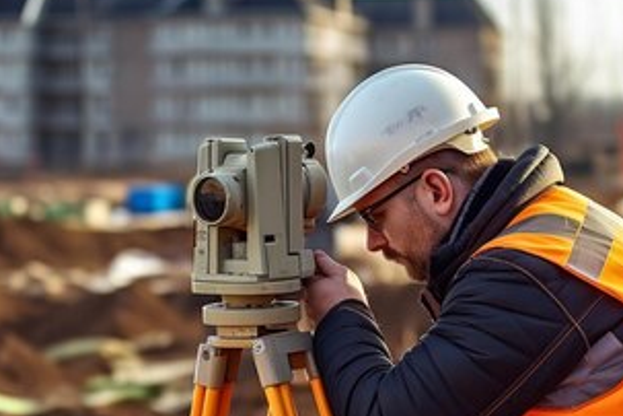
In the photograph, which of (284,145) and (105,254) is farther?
(105,254)

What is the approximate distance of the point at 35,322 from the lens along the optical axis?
55.4 feet

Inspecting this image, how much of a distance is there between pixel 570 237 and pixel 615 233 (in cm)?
11

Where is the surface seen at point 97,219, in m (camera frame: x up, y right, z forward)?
(-0.23, -4.42, 31.43)

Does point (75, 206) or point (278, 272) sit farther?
point (75, 206)

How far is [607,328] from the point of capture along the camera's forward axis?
2.59 m

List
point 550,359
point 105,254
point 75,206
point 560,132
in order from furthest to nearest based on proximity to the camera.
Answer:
point 560,132, point 75,206, point 105,254, point 550,359

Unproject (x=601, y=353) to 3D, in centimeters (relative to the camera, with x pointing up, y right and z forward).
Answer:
(-25, 49, 261)

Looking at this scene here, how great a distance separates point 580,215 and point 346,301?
1.52 feet

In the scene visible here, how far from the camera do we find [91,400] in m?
12.7

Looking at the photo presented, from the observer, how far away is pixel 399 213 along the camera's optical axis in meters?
2.88

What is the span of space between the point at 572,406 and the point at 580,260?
25cm

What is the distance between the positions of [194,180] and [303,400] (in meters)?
9.14

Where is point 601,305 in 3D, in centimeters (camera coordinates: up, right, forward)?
(-16, 49, 259)

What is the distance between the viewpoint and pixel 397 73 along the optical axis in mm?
2934

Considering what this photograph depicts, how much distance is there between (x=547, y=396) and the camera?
264cm

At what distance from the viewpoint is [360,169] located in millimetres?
2862

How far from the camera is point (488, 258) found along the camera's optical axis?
2.64m

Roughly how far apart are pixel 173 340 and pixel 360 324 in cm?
1377

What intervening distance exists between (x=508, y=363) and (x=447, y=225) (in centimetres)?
38

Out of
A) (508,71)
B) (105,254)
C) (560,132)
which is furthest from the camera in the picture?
(560,132)

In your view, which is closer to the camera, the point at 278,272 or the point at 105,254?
the point at 278,272

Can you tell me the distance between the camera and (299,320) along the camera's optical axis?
9.66 ft
